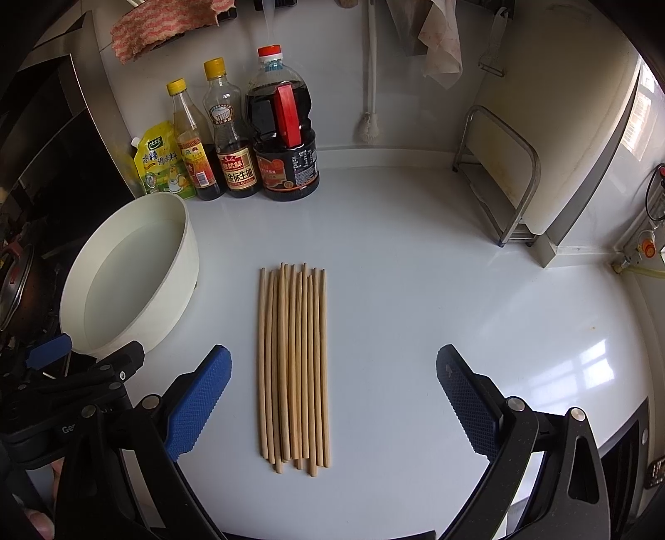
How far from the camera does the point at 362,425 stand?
23.4cm

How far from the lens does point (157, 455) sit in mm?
43

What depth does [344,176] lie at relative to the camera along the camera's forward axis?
0.453 metres

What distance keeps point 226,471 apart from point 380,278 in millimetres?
302

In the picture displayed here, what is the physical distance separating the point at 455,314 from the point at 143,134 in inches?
25.20

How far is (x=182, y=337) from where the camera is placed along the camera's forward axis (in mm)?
290

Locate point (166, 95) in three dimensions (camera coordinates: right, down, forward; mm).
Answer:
(-306, -342, 296)

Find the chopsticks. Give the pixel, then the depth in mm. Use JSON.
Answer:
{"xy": [293, 366], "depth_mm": 265}

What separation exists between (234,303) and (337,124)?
0.356m

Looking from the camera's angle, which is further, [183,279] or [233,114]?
[233,114]

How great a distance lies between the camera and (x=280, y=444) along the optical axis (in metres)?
0.222

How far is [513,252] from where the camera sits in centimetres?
34.6

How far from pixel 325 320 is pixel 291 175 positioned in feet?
0.761

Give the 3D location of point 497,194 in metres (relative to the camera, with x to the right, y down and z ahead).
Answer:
(0.308, -0.167, 0.390)

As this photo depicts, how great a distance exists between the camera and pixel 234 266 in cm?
34.9

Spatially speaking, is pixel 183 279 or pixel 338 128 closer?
pixel 183 279

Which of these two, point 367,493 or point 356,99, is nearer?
point 367,493

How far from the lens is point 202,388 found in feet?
0.263
